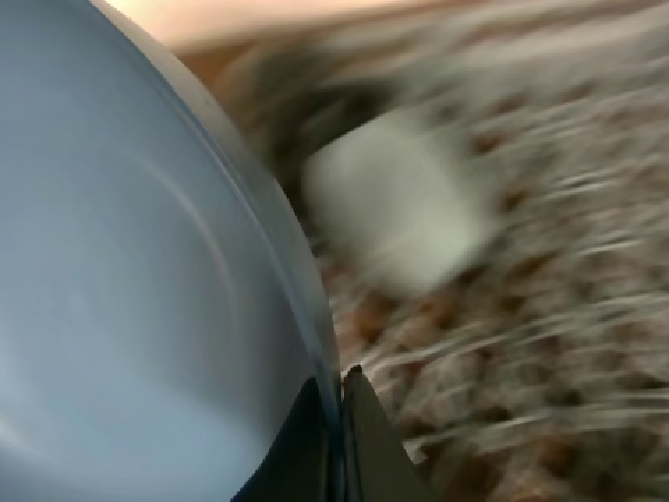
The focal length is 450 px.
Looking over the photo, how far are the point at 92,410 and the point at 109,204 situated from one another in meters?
0.07

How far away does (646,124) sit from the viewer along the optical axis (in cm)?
36.0

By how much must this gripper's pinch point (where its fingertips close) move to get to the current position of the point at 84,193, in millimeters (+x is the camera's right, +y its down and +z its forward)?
(-73, -52, 38)

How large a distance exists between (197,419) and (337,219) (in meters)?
0.23

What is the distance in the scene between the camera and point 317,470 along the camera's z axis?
2.48 inches

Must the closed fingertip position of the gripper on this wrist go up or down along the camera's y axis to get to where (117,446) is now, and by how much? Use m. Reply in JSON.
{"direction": "down", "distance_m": 0.030}

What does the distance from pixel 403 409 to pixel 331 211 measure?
0.15 m

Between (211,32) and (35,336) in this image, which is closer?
(35,336)

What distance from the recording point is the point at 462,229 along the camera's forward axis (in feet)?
1.14

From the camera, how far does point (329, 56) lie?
1.348 feet

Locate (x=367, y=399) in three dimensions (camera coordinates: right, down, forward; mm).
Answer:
(6, 28, 85)

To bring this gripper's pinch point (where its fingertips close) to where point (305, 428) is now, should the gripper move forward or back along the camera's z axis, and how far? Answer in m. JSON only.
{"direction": "back", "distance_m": 0.021}

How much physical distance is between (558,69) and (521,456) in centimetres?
30.0

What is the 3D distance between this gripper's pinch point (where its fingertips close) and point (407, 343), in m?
0.24

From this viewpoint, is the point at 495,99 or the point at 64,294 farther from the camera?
the point at 495,99

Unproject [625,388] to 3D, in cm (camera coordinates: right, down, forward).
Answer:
(19.4, 9.2, 30.5)

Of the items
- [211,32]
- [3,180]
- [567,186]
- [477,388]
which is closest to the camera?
[3,180]

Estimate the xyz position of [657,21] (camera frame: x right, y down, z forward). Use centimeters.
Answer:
(24.4, -17.3, 34.3)

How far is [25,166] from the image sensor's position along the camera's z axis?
13.2 cm

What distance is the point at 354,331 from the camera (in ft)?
1.07

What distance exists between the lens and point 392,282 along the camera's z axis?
33.8cm

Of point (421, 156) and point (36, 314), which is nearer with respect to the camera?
point (36, 314)

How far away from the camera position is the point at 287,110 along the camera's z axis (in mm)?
398

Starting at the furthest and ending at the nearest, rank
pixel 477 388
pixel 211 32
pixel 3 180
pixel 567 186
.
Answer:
pixel 211 32 → pixel 567 186 → pixel 477 388 → pixel 3 180

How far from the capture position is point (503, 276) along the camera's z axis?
334mm

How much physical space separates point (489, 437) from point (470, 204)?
0.551 feet

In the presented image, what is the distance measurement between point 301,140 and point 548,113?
20.2cm
